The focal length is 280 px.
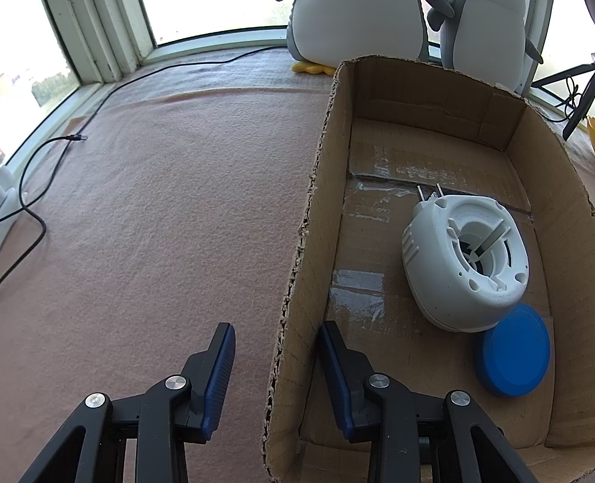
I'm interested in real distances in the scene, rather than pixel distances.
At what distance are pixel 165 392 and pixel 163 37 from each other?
22.64 inches

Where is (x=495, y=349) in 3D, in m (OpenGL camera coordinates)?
(0.096, -0.049, -0.100)

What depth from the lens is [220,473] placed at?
9.4 centimetres

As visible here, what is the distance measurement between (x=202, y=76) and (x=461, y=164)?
1.079ft

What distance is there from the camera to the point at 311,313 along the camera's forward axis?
10.3 centimetres

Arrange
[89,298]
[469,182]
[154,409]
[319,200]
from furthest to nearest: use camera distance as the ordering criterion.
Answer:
[469,182], [89,298], [319,200], [154,409]

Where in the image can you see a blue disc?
[512,355]

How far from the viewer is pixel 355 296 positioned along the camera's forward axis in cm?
13.8

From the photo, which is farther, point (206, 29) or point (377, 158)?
point (206, 29)

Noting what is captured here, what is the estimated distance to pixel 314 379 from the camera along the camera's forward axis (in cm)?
11.6

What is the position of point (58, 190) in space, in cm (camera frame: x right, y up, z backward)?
(-25.3, 6.1, -21.2)

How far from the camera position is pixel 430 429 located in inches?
2.42

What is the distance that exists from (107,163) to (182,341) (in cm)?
20.7

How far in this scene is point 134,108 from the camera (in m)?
0.284

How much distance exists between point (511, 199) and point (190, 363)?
9.35 inches

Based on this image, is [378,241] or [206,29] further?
[206,29]

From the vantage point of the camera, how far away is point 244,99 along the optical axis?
0.259m

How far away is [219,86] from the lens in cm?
29.0
